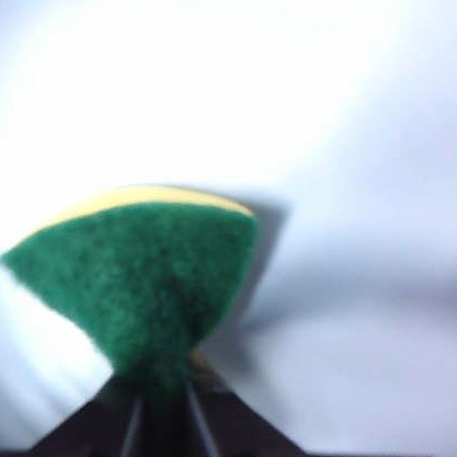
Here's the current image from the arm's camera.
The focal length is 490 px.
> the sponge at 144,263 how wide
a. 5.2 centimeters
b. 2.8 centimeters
a. 5.2 centimeters
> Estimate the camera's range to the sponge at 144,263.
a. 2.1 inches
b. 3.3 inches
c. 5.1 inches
c. 5.1 inches
